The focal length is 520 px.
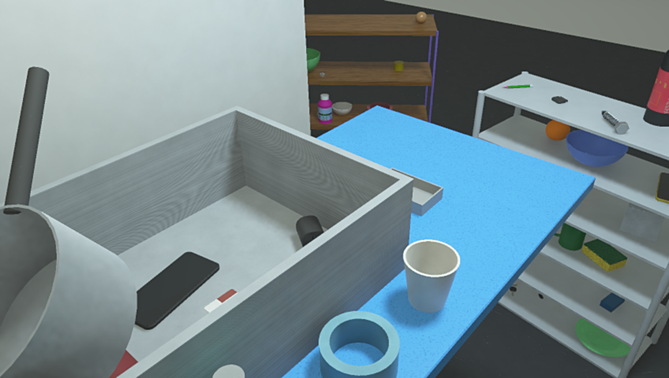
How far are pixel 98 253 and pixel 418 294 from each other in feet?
1.398

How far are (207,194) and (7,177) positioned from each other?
1.248ft

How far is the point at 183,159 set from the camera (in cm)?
91.5

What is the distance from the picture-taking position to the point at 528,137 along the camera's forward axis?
1.721m

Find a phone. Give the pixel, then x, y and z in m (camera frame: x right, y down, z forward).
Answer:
(172, 288), at (-0.249, 0.153, 0.803)

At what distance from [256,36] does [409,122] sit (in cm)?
44.4

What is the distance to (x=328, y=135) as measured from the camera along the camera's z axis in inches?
48.66

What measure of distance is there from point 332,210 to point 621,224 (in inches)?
43.53

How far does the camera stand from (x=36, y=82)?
0.592 m

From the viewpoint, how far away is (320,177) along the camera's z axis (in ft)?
2.886

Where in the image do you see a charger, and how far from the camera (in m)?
(308, 229), 0.868 m

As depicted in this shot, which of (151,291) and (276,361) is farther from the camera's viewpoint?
(151,291)

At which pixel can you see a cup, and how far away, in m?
(430, 262), 0.789 m

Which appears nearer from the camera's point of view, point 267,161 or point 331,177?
point 331,177

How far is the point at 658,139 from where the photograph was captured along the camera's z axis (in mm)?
1370

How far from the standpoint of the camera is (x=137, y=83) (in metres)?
1.121

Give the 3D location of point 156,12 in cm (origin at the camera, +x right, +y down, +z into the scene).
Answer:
(-37.4, -37.1, 109.7)

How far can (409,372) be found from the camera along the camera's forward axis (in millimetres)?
680

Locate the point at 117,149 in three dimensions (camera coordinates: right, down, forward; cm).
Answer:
(-47.5, -8.7, 114.0)

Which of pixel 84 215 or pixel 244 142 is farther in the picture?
pixel 244 142
